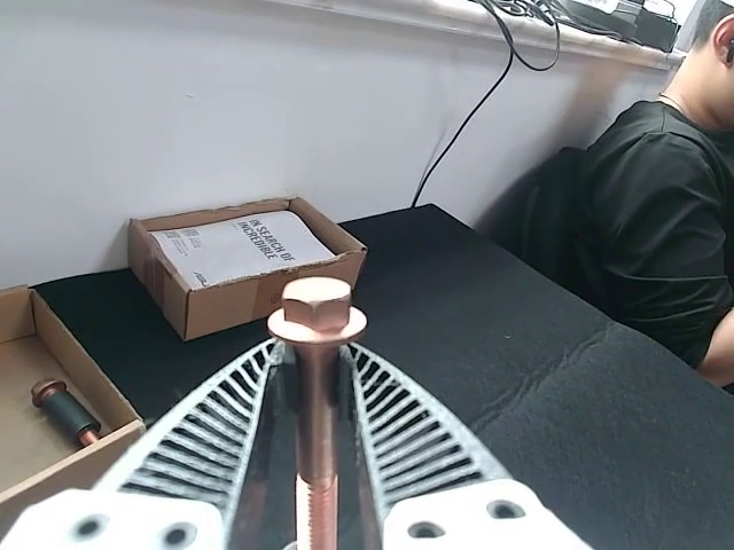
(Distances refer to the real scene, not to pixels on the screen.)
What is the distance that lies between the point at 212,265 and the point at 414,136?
32.6 cm

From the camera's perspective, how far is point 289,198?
1.777 ft

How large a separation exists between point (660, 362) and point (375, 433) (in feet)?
1.88

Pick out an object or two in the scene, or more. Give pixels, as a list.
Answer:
- bolt (313, 423)

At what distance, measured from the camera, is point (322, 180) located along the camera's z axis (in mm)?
569

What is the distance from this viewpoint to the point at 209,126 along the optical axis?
1.466 feet

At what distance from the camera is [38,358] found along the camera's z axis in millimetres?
347

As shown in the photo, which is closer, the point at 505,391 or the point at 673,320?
the point at 505,391

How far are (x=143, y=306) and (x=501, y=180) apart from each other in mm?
606

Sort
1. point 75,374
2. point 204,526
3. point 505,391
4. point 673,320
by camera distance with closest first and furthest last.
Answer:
point 204,526, point 75,374, point 505,391, point 673,320

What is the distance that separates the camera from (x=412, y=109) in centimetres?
60.2

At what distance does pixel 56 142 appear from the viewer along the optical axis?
375 mm

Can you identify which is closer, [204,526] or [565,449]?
[204,526]

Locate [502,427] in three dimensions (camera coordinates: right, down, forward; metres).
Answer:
(0.115, 0.125, 0.412)

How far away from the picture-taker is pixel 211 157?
46.4cm

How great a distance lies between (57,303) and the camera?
15.63 inches

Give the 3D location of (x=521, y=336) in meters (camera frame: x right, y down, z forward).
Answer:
(0.167, 0.068, 0.530)

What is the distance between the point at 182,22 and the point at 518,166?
0.60m
